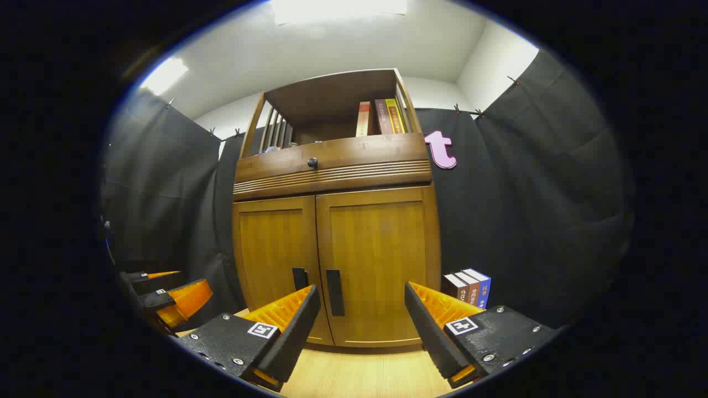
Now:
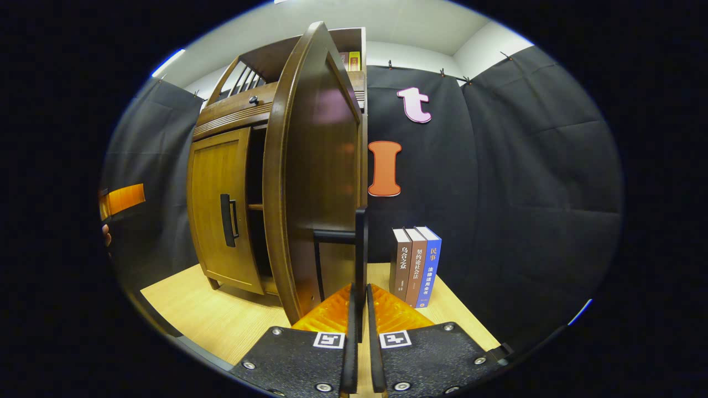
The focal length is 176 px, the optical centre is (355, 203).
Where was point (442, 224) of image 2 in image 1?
[481, 263]
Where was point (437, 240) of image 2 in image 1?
[487, 279]
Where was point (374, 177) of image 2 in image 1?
hidden
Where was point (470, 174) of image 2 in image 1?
[496, 210]
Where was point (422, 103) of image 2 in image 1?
[447, 146]
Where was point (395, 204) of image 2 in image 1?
hidden
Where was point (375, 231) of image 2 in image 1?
hidden
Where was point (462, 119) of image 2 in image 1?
[483, 158]
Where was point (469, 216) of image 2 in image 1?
[498, 249]
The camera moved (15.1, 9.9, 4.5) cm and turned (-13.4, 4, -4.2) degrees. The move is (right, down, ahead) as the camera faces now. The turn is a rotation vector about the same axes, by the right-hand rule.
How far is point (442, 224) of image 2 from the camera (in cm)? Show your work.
In image 1: (481, 263)
Lens distortion: too large to triangulate
Depth by eye: about 88.1 cm
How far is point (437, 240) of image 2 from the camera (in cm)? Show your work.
In image 1: (487, 279)
Lens distortion: too large to triangulate
Depth by eye: about 43.4 cm
